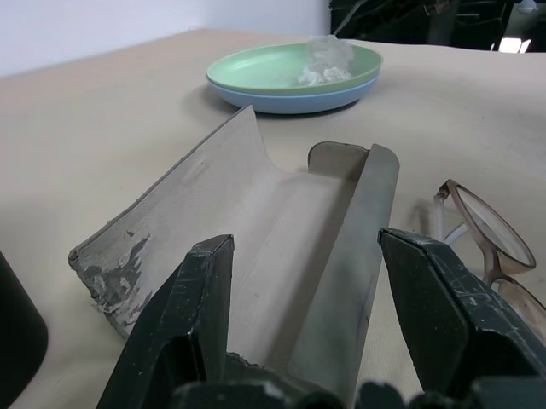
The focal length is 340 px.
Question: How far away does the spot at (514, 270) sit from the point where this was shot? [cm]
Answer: 13.5 cm

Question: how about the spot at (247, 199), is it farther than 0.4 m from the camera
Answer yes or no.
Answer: no

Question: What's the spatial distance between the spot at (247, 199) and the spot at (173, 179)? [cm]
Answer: 6.5 cm

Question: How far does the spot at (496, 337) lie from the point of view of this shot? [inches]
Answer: 2.3 in

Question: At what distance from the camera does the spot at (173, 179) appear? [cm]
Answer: 12.8 cm

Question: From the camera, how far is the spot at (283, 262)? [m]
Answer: 0.158 m

